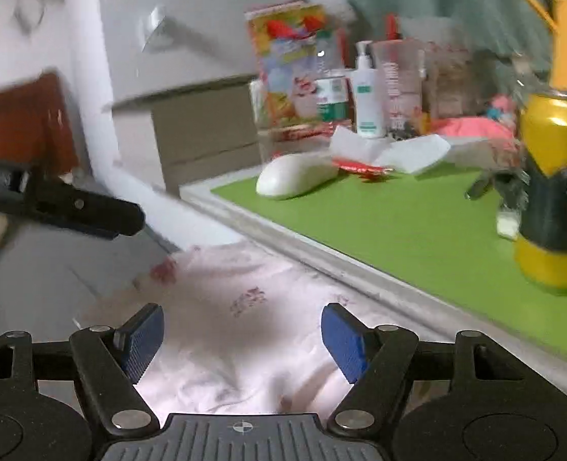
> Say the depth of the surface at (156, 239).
75.4 centimetres.
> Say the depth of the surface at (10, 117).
152.0 centimetres.
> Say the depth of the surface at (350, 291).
27.5 centimetres.
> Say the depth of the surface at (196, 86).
54.4 centimetres.
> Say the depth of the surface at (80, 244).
80.7 centimetres.
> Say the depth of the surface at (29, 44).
152.2 centimetres.
